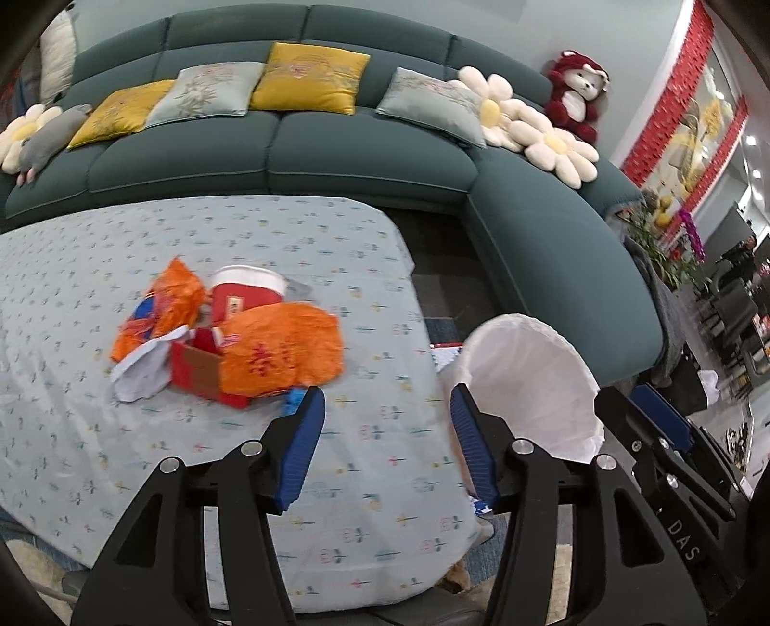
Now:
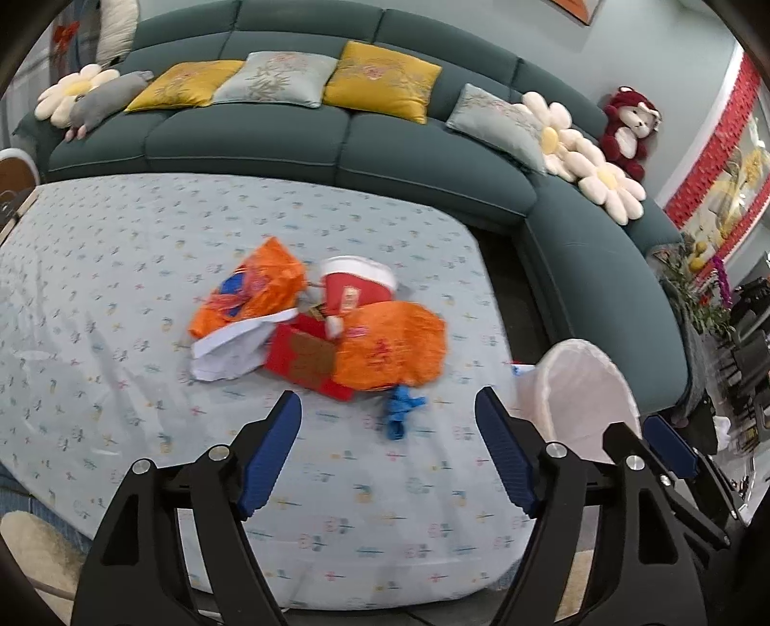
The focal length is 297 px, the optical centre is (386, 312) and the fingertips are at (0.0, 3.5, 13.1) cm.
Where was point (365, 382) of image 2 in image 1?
[252, 389]
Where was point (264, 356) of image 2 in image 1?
[170, 373]
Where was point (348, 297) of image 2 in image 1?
[233, 306]
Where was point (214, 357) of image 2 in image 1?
[130, 379]
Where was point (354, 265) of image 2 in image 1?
[236, 273]
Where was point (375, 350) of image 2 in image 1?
[253, 357]
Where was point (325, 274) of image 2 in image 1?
[212, 287]
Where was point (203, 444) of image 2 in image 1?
[132, 459]
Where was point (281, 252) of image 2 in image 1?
[182, 271]
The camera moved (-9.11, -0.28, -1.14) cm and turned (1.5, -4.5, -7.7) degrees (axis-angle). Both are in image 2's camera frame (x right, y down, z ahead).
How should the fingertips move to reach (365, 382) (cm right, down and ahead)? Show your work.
Same point in image 1: (252, 389)
Lens distortion: too large to triangulate
Depth ≈ 26.1 cm
Right of the camera = (x - centre x) × depth / focal length = (365 - 386) × 26.1 / 297 = -1.8 cm
Down from the camera = (y - centre y) × depth / focal length = (382 - 312) × 26.1 / 297 = 6.2 cm
Offset = (right, down, depth) - fingertips = (-1.8, 6.2, 26.1) - (0.0, 3.5, 13.1) = (-1.8, 2.7, 13.0) cm
Is that point where the fingertips would close? no
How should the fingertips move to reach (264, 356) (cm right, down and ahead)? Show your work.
Same point in image 1: (170, 373)
Lens distortion: too large to triangulate
Depth ≈ 26.5 cm
Right of the camera ≈ -11.6 cm
Down from the camera ≈ 4.1 cm
Offset = (right, down, depth) - fingertips = (-11.6, 4.1, 26.5) - (0.0, 3.5, 13.1) = (-11.6, 0.6, 13.4) cm
Is that point where the fingertips would close? no
